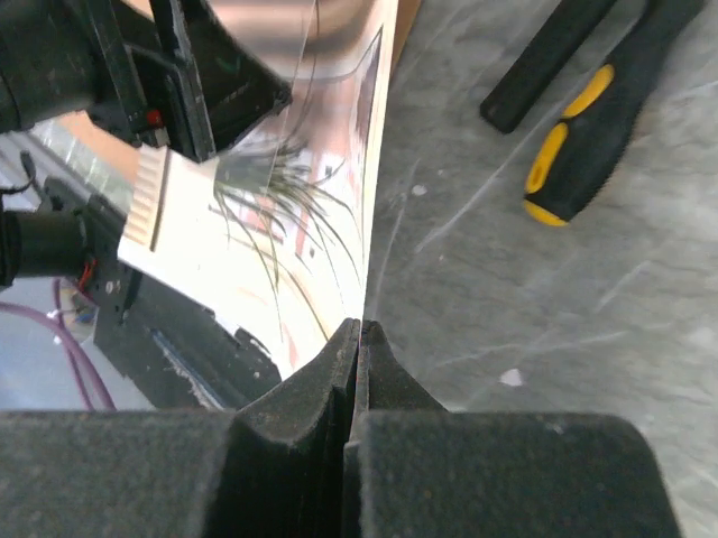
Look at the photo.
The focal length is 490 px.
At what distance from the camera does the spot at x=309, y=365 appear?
102 millimeters.
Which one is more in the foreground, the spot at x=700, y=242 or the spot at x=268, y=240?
The spot at x=700, y=242.
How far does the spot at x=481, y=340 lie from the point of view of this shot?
239 millimeters.
